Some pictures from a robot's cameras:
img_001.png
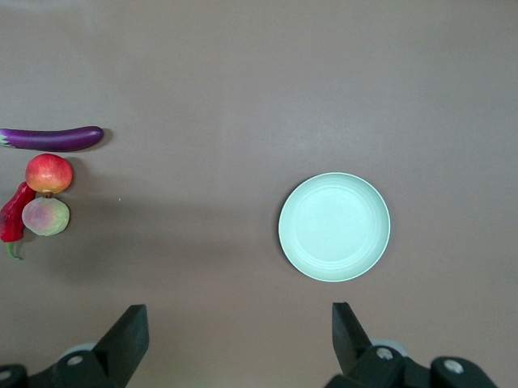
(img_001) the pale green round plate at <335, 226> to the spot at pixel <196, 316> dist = 36 centimetres.
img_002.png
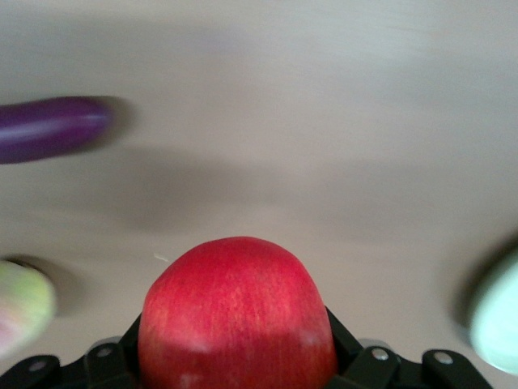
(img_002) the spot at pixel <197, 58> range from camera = 23 centimetres.
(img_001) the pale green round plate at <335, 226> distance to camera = 64 centimetres.
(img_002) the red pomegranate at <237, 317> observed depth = 10 centimetres.
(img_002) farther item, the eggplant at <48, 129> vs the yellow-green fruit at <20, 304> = The yellow-green fruit.
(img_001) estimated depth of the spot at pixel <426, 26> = 61 centimetres.
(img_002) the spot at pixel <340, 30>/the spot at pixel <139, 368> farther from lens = The spot at pixel <340, 30>.
